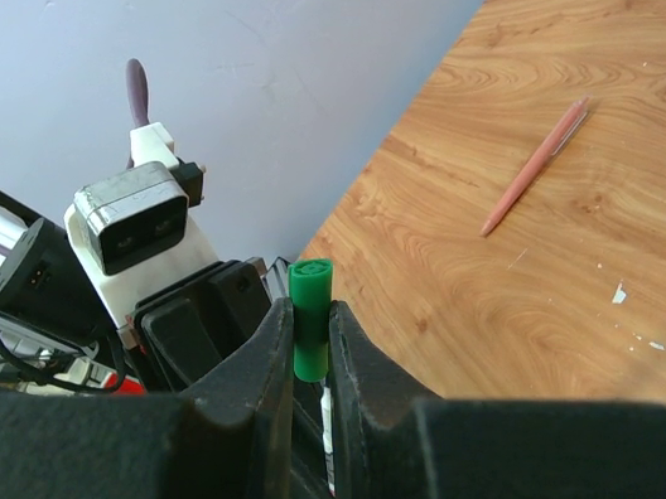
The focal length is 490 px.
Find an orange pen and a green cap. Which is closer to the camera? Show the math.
Orange pen: at (574, 116), depth ~ 40.8 cm
Green cap: at (310, 276), depth ~ 13.5 cm
Compare the depths: 13.5 < 40.8
Closer to the camera: green cap
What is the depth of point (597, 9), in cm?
47.4
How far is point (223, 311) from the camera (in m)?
0.234
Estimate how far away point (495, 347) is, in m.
0.365
